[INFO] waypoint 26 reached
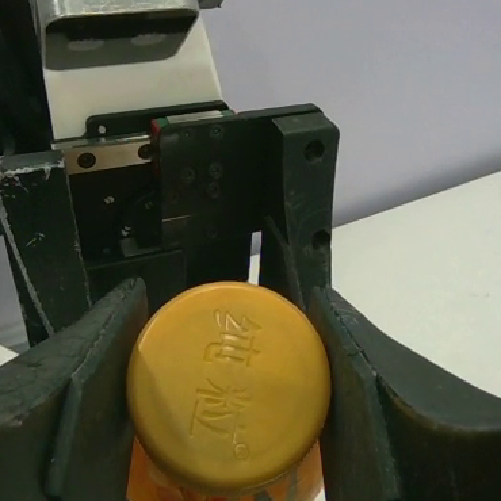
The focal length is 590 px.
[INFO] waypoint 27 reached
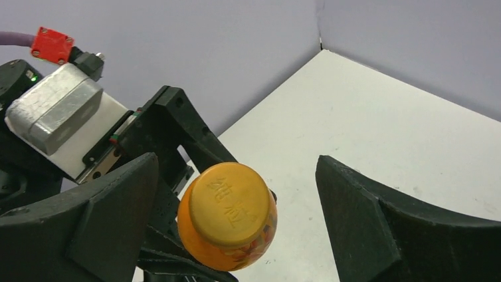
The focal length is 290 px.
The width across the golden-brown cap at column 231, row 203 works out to 38 millimeters.
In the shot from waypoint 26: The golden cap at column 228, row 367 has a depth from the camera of 113 millimeters.
